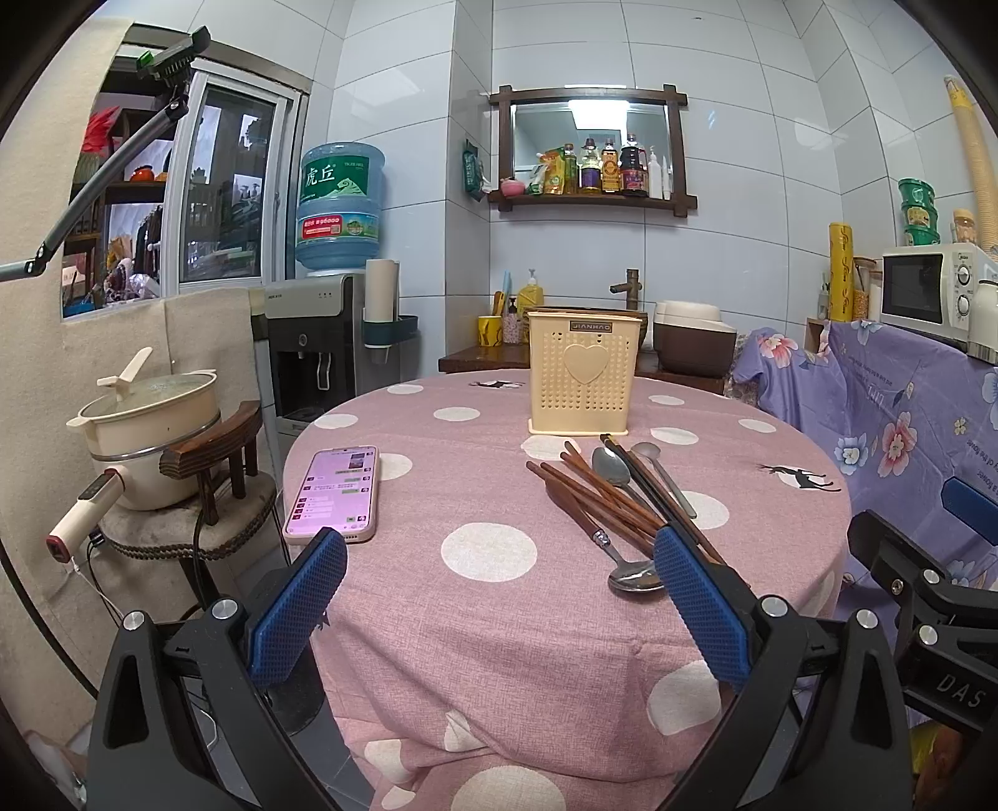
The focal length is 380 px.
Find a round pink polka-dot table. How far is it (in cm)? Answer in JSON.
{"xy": [486, 624], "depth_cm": 19.8}
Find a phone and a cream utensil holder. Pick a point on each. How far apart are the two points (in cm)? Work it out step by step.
Phone: pixel (334, 490), depth ≈ 31.9 cm
Cream utensil holder: pixel (584, 380), depth ≈ 46.9 cm
Gap across the image ≈ 27.9 cm
Depth gap = 46.9 - 31.9 = 15.0 cm
Total distance = sqrt(gap across the image^2 + depth gap^2) = sqrt(27.9^2 + 15.0^2) = 31.7 cm
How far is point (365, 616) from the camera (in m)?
0.204
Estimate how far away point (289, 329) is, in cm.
94.5
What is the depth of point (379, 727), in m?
0.195
